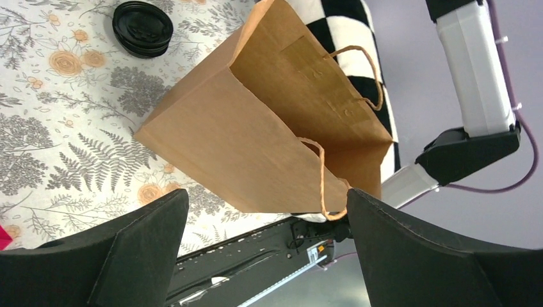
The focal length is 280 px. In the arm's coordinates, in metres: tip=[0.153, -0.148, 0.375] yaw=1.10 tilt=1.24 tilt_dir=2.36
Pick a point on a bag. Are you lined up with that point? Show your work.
Bag: pixel (255, 122)
Going straight down, the gripper lands at: (109, 212)
Error right in the image ≈ 0.062 m
Error up in the image ≈ 0.082 m
Image right, in the arm's axes = (cos(yaw), sin(yaw)) = (cos(1.10), sin(1.10)) = (0.454, 0.891)
Image up, in the arm's axes = (-sin(yaw), cos(yaw)) = (-0.891, 0.454)
Move = error right × image right + error up × image up = 0.062 × (0.454, 0.891) + 0.082 × (-0.891, 0.454) = (-0.045, 0.092) m
New position = tip + move = (0.153, -0.148) + (-0.045, 0.092) = (0.108, -0.056) m
Distance to move = √((-0.045)² + 0.092²) = 0.102 m
Lined up (within 0.02 m)? 0.102 ≥ 0.02, so no
